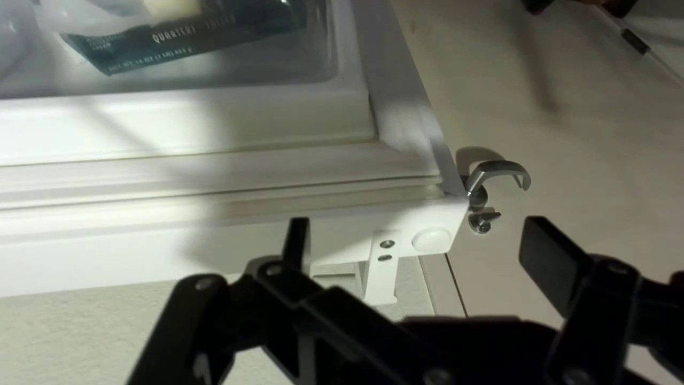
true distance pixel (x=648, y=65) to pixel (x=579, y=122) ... 0.513 metres.
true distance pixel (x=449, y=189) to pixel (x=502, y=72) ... 0.830 metres.
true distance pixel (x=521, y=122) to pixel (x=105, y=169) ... 0.810 metres.
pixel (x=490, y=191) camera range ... 0.672 metres.
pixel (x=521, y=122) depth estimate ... 0.839 metres.
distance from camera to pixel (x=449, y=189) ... 0.256 metres.
